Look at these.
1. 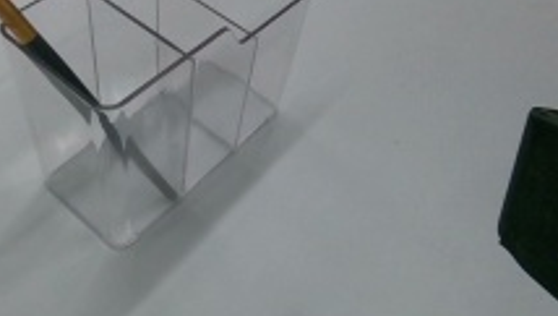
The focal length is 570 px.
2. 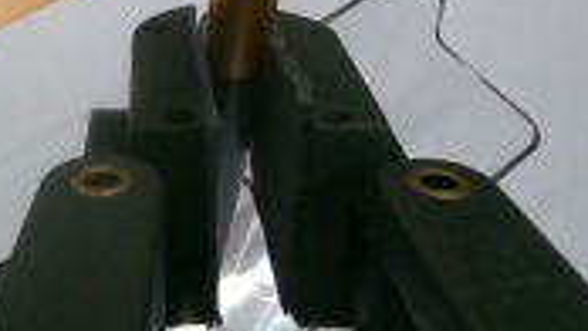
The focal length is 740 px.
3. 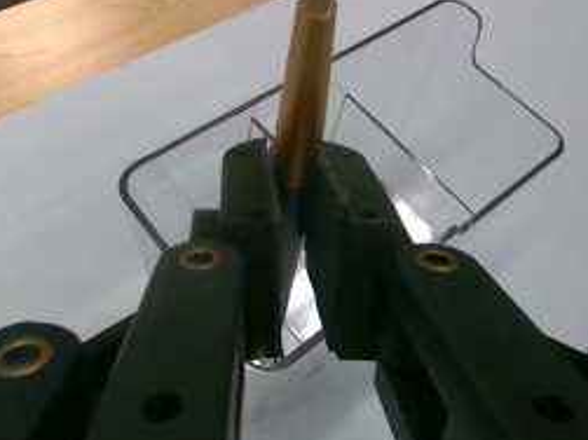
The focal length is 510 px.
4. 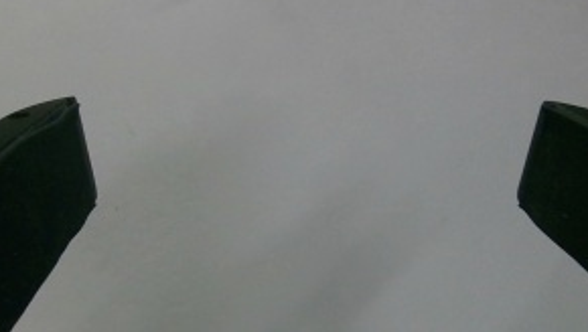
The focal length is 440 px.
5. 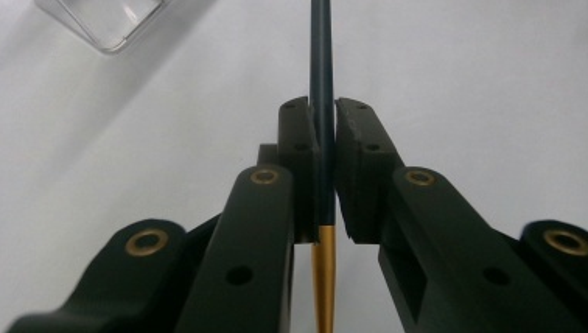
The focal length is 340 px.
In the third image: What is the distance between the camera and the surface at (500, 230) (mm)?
~253 mm

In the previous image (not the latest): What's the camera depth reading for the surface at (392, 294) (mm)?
~181 mm

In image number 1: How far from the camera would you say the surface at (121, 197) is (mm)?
~226 mm

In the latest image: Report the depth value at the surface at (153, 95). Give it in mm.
~179 mm

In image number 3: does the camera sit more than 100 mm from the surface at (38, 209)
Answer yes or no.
yes

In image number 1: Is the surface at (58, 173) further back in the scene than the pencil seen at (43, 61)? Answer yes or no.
yes

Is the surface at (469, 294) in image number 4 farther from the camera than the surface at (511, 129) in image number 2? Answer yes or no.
no

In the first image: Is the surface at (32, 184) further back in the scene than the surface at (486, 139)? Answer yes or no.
no

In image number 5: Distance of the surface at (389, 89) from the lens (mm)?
~187 mm

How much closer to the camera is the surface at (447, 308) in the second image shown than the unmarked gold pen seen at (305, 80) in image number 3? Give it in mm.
29 mm

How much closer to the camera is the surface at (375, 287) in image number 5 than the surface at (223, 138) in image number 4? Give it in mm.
61 mm

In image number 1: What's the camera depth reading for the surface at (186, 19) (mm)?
~262 mm

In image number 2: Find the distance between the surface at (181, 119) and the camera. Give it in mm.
~90 mm

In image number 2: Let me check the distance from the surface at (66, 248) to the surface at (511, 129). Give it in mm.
~176 mm

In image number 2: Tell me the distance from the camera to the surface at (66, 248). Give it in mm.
~68 mm

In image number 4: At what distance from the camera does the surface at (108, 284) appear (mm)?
~180 mm

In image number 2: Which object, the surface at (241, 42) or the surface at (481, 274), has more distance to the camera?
the surface at (241, 42)

